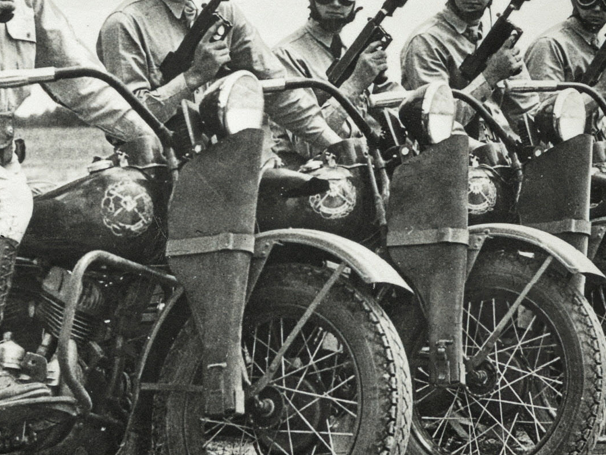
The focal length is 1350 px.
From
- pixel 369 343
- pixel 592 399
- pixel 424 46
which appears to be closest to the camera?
pixel 369 343

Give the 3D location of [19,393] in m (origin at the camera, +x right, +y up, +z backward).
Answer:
(-0.91, -0.53, -4.37)

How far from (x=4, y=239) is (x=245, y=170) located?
861mm

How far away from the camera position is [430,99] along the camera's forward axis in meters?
4.79

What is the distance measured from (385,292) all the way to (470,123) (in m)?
1.53

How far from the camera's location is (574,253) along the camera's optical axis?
201 inches

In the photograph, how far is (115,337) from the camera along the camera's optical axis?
459 cm

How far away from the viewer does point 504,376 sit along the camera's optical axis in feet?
17.1

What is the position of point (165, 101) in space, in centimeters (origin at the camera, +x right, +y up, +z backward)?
(-53, 49, -525)

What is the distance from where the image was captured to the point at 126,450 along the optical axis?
4442 mm

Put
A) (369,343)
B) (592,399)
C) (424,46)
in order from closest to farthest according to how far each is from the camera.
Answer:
(369,343), (592,399), (424,46)

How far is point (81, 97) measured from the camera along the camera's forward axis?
16.5 ft

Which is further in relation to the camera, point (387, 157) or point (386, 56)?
point (386, 56)

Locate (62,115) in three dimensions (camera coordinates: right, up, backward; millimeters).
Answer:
(-1184, 553, -6680)

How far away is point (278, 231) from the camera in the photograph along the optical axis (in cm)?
440

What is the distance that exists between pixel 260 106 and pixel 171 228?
1.61 feet

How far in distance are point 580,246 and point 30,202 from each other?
2.39 m

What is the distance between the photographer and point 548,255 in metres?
5.10

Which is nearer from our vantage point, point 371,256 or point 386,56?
point 371,256

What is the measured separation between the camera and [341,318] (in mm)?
4235

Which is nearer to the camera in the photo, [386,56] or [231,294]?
[231,294]

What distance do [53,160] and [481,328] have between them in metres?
3.24

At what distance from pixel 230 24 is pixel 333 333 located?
1.79 metres
